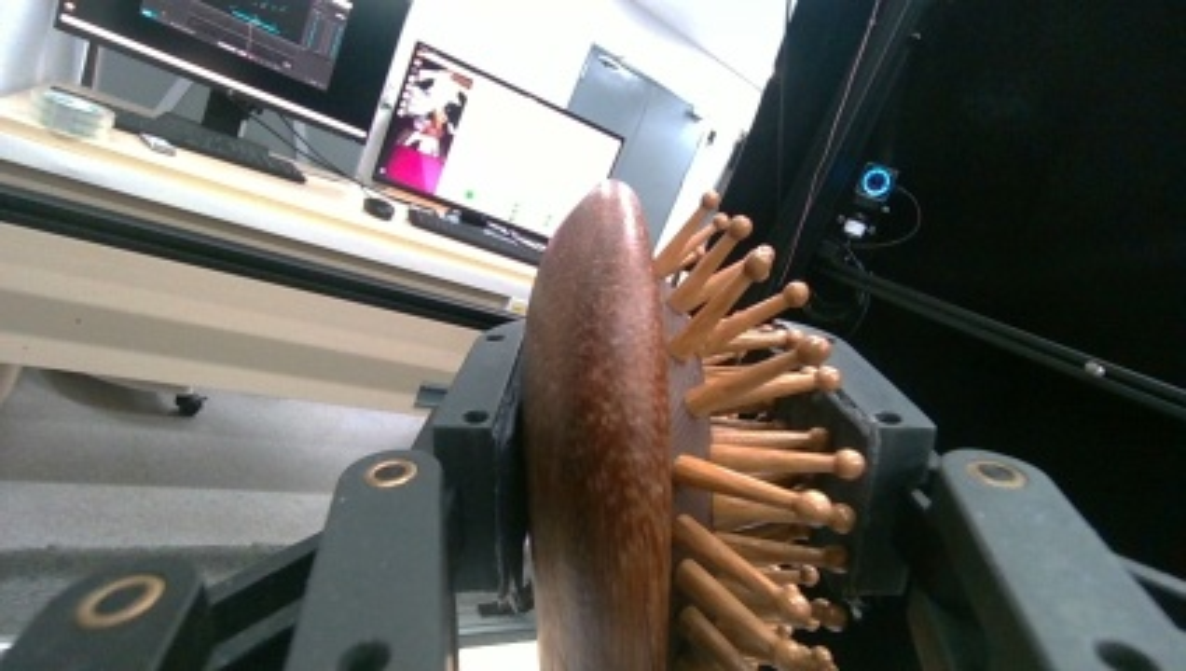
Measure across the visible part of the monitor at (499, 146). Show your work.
Real size ≈ 35.1 cm
Edges: (473, 216), (520, 91)
Size in pixels = √((520 − 473)² + (216 − 91)²) = 134 px
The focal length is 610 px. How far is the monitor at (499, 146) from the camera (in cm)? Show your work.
Depth = focal length × real size / size in pixels = 610 × 35.1 / 134 = 159.8 cm
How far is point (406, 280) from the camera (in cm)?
123.1
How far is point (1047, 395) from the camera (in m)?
1.013
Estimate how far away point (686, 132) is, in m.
4.984
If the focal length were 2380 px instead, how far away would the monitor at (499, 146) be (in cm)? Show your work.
Depth = focal length × real size / size in pixels = 2380 × 35.1 / 134 = 623.4 cm
